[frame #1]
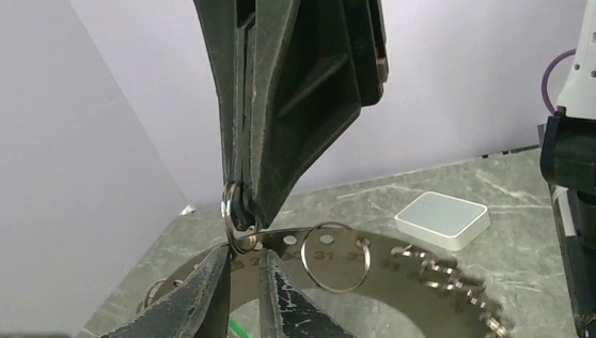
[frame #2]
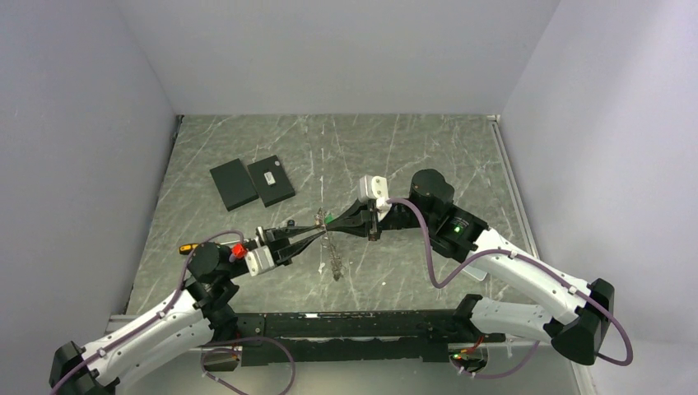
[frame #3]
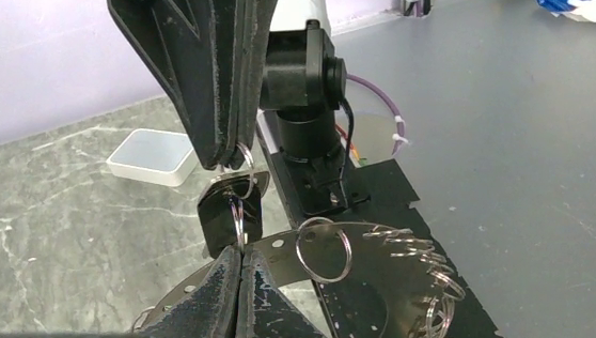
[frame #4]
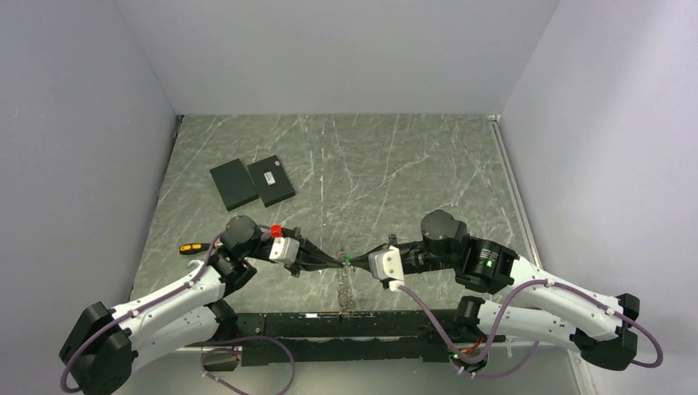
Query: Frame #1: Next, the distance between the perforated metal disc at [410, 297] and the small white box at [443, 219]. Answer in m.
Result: 0.478 m
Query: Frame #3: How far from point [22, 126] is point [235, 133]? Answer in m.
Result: 0.715 m
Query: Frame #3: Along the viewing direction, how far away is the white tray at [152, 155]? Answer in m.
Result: 0.546 m
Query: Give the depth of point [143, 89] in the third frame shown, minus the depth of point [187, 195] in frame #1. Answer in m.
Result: -0.300 m
